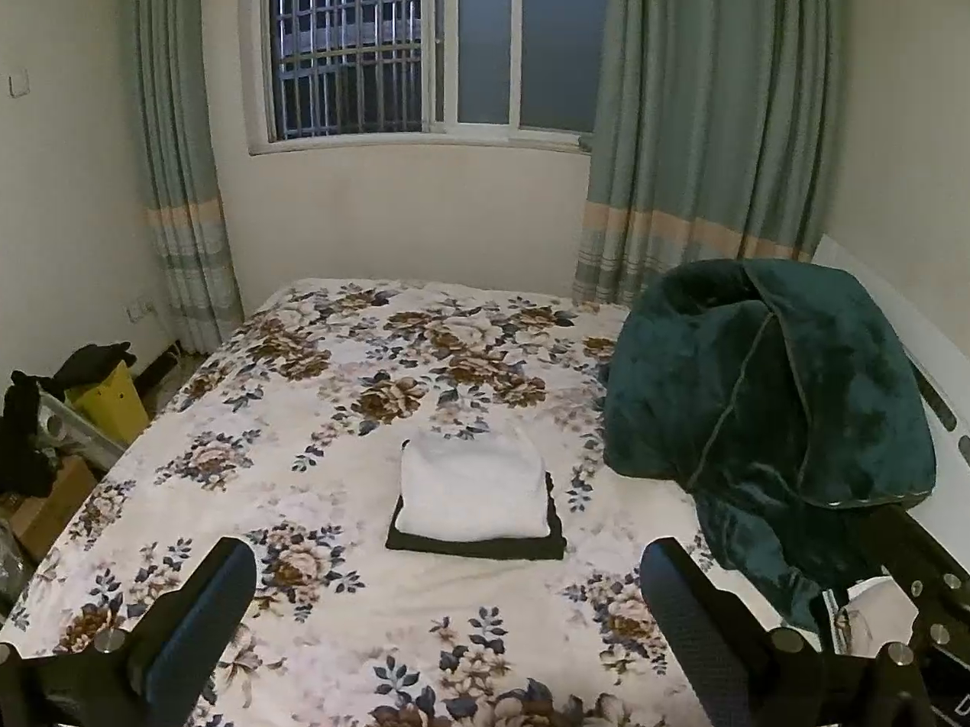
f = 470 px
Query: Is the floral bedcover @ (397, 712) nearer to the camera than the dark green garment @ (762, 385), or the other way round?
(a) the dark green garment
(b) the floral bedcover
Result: (b)
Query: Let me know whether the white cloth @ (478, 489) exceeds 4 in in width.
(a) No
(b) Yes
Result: (b)
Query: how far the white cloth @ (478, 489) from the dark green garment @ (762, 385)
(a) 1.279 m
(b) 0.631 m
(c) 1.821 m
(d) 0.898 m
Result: (b)
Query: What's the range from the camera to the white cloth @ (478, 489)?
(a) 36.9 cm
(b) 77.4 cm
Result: (b)
